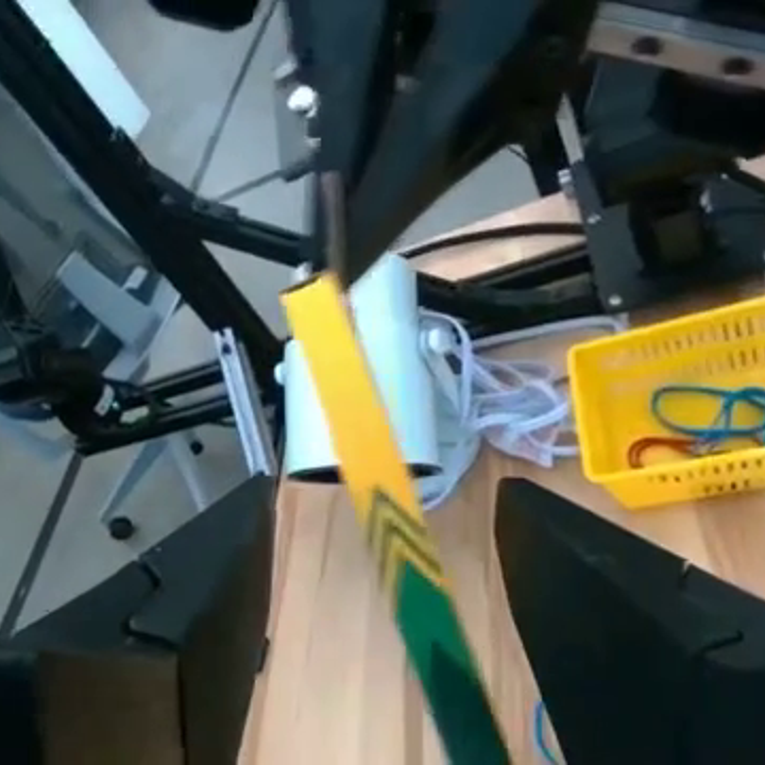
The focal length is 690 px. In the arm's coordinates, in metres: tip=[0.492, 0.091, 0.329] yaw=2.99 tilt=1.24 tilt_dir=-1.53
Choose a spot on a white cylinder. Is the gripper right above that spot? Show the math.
White cylinder: at (385, 307)
Where the gripper would land: (389, 504)
Error right in the image ≈ -0.061 m
Error up in the image ≈ 0.313 m
Image right, in the arm's axes = (cos(yaw), sin(yaw)) = (cos(2.99), sin(2.99)) = (-0.989, 0.151)
Image up, in the arm's axes = (-sin(yaw), cos(yaw)) = (-0.151, -0.989)
Move = error right × image right + error up × image up = -0.061 × (-0.989, 0.151) + 0.313 × (-0.151, -0.989) = (0.013, -0.319) m
Goal = tip + move = (0.492, 0.091) + (0.013, -0.319) = (0.505, -0.228) m
Distance to move = √(0.013² + (-0.319)²) = 0.319 m
Lined up (within 0.02 m)? 0.319 ≥ 0.02, so no
